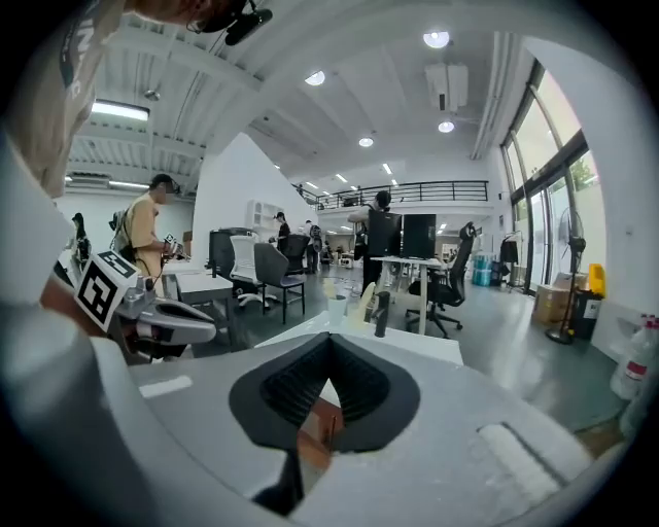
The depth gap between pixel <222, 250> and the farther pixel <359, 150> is 3.55 m.
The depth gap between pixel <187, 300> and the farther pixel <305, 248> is 1.44 m.
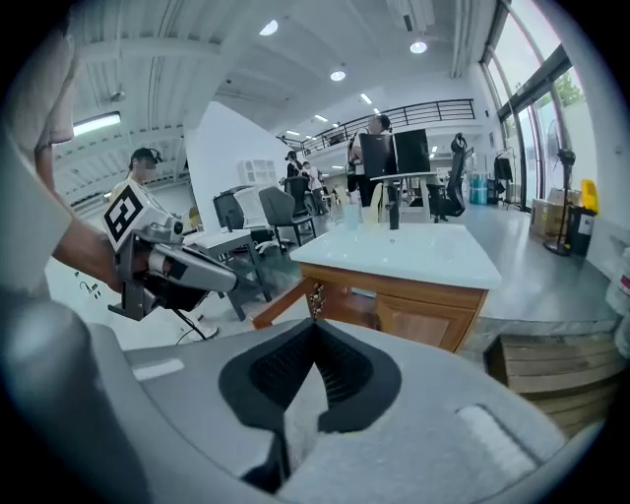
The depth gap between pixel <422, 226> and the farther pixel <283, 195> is 0.80 m.
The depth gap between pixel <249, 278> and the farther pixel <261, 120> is 3.84 m.
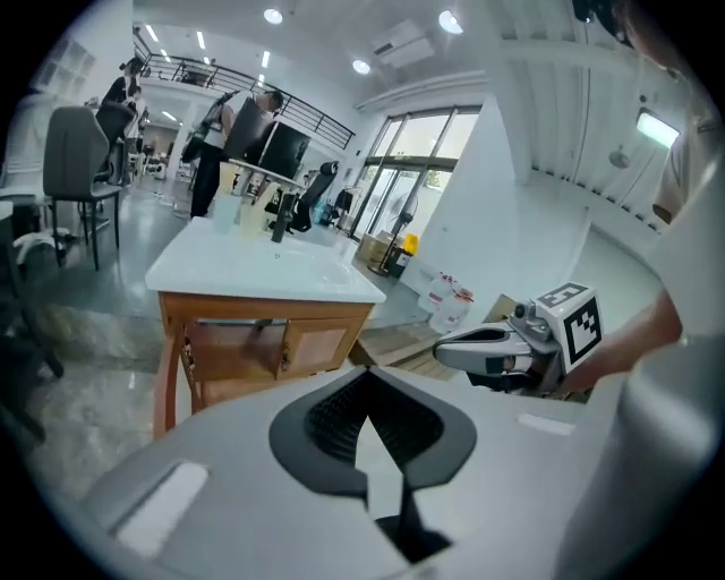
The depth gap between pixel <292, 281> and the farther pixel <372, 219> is 3.90 m.
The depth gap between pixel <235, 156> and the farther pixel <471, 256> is 1.46 m.
